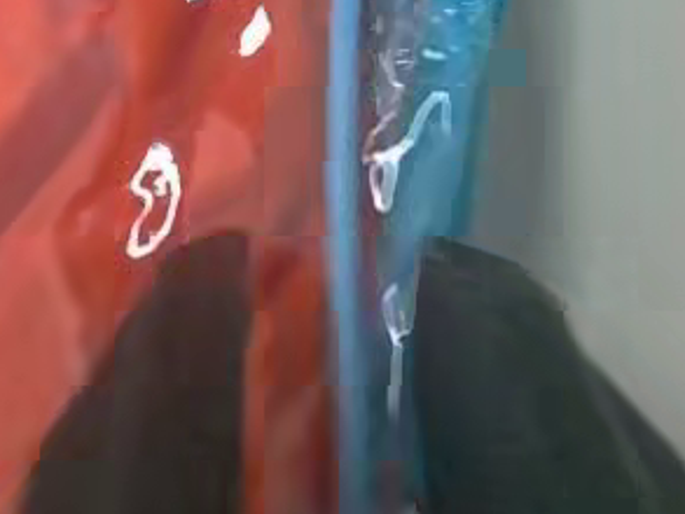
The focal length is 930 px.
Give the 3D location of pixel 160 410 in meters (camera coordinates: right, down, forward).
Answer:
(-0.014, 0.011, 0.069)

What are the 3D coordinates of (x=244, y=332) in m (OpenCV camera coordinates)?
(-0.008, 0.006, 0.077)

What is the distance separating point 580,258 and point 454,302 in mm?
65

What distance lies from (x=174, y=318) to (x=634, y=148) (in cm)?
9.0

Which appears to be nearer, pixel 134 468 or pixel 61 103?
pixel 134 468

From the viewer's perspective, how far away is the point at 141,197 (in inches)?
4.37

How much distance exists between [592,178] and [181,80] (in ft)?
0.216

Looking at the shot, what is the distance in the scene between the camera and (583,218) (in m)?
0.142

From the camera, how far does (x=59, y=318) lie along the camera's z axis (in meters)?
0.109

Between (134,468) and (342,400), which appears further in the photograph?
(342,400)

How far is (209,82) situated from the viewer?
11.2cm

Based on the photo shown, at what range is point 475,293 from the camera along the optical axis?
80 mm

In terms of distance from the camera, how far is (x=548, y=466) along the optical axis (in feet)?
0.218

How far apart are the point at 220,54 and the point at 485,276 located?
49mm

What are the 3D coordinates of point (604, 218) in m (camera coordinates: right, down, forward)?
(0.039, -0.006, 0.141)

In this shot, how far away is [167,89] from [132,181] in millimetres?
12

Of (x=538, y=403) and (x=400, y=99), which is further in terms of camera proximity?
(x=400, y=99)

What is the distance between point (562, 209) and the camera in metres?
0.143

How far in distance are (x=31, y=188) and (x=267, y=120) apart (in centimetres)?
3.5

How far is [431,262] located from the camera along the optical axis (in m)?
0.085

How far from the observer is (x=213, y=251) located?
8.3cm
